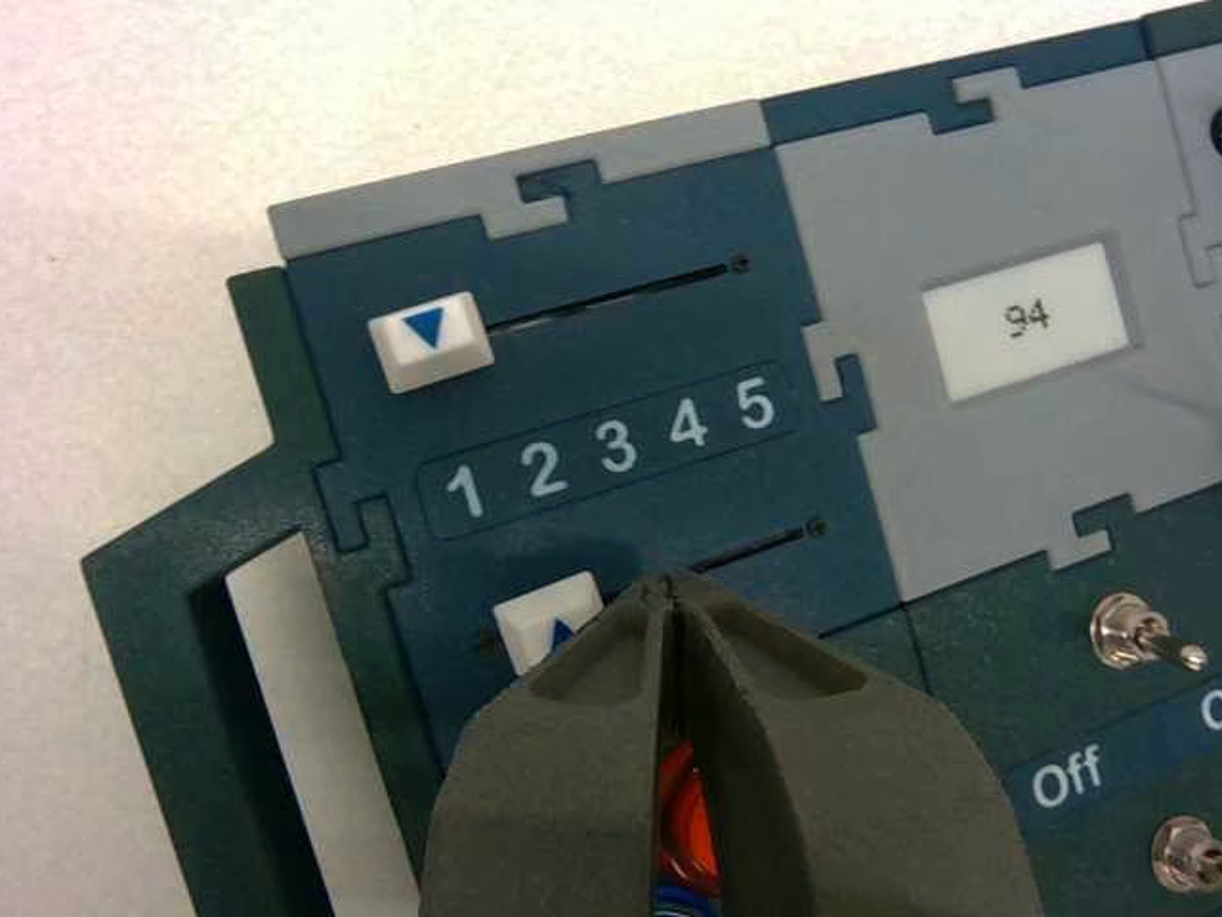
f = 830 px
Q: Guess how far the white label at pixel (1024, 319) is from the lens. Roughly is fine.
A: Roughly 18 centimeters.
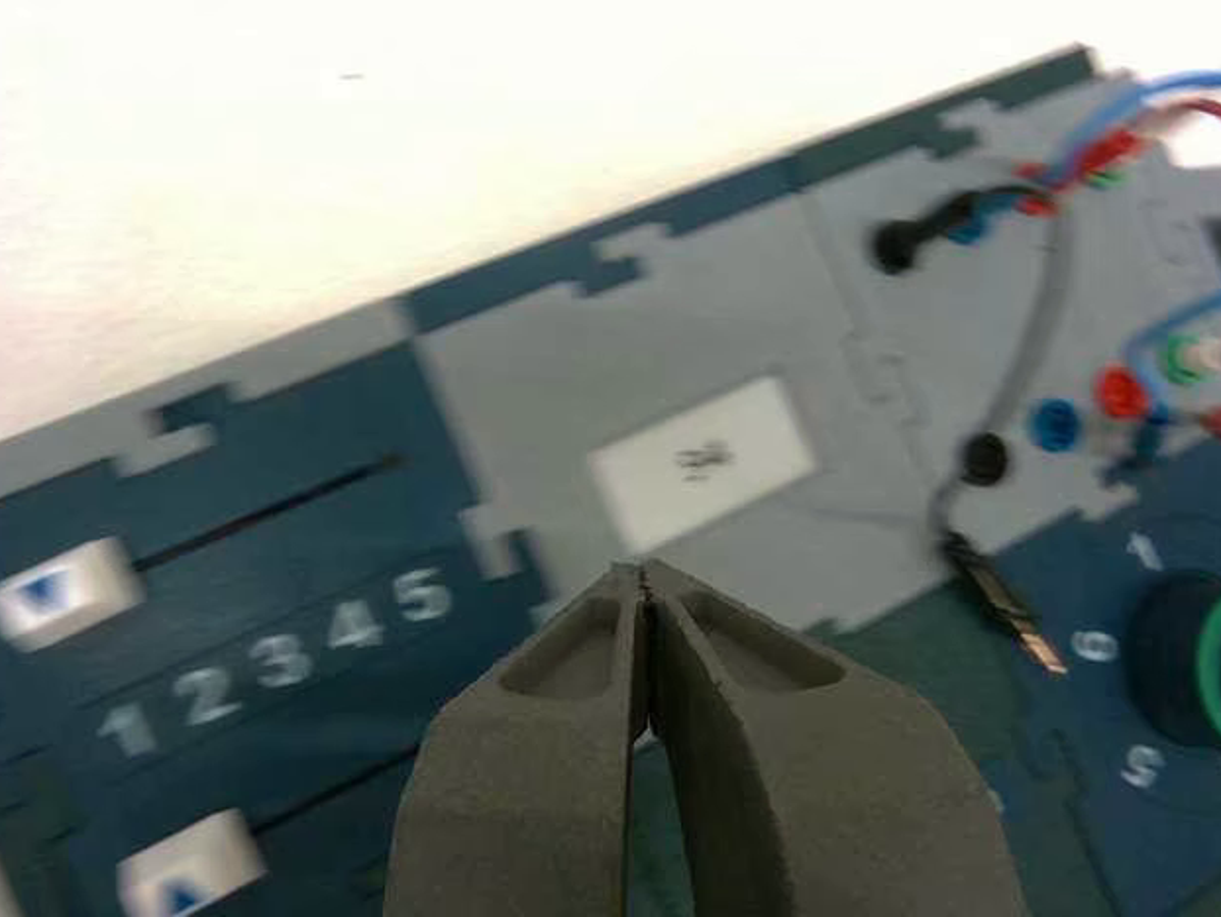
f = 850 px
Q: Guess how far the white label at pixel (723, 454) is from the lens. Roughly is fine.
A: Roughly 20 centimeters.
